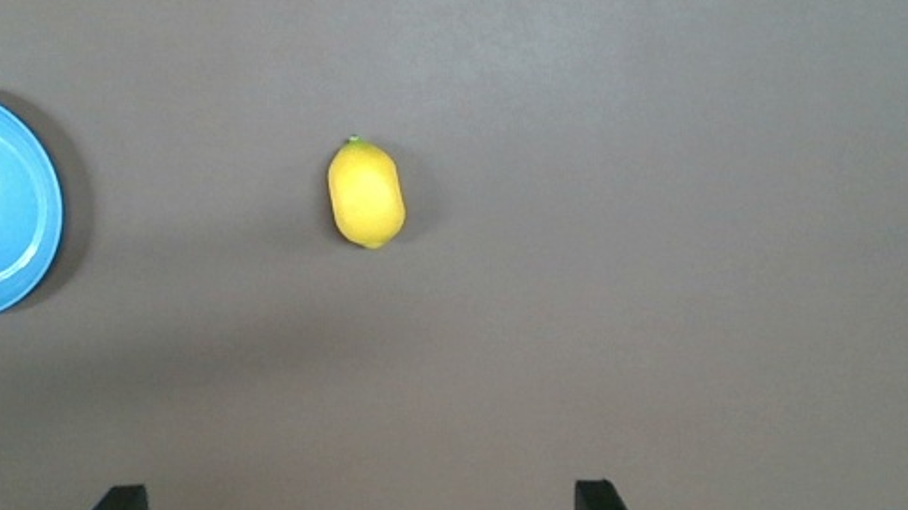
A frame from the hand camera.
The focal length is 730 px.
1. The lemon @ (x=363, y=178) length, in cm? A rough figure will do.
~9 cm
